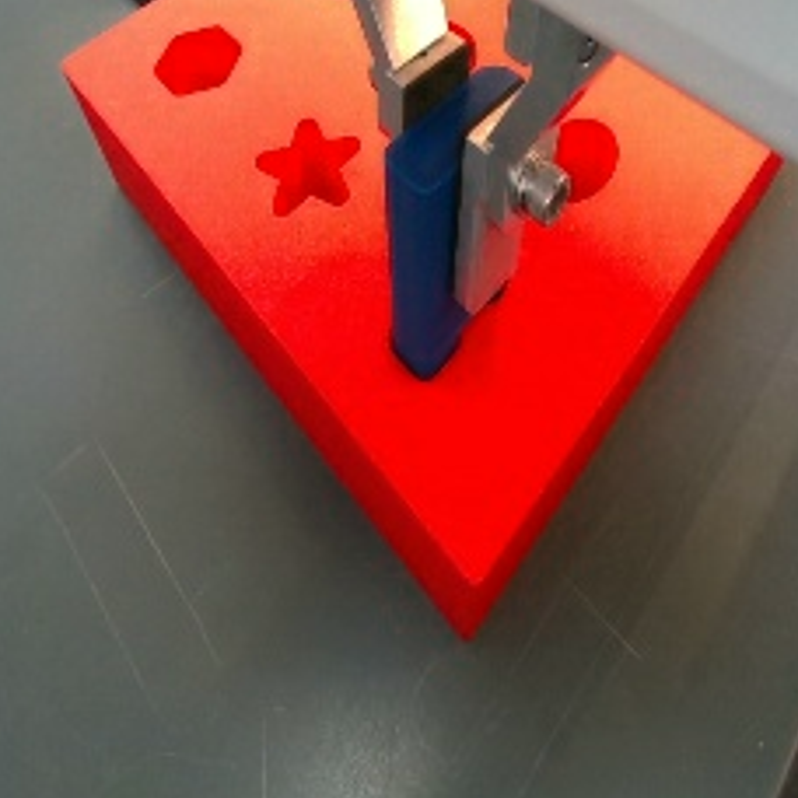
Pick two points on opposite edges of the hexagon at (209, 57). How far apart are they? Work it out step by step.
Actual span ≈ 3.5 cm
Opposite edges: (155, 71), (240, 50)
Span in pixels = √((240 − 155)² + (71 − 50)²) = 88 px
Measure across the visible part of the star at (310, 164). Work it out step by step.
Actual span ≈ 3.1 cm
Opposite edges: (269, 173), (351, 156)
Span in pixels = √((351 − 269)² + (173 − 156)²) = 84 px
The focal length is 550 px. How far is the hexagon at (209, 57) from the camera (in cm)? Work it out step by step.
Depth = focal length × actual span / span in pixels = 550 × 3.5 / 88 = 21.9 cm
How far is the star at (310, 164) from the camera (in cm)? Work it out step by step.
Depth = focal length × actual span / span in pixels = 550 × 3.1 / 84 = 20.3 cm
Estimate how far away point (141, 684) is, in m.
0.170
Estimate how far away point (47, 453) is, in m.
0.204
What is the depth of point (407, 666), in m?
0.170
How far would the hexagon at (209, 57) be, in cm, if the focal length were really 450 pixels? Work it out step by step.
Depth = focal length × actual span / span in pixels = 450 × 3.5 / 88 = 17.9 cm
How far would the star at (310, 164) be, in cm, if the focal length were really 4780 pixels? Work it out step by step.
Depth = focal length × actual span / span in pixels = 4780 × 3.1 / 84 = 176.4 cm
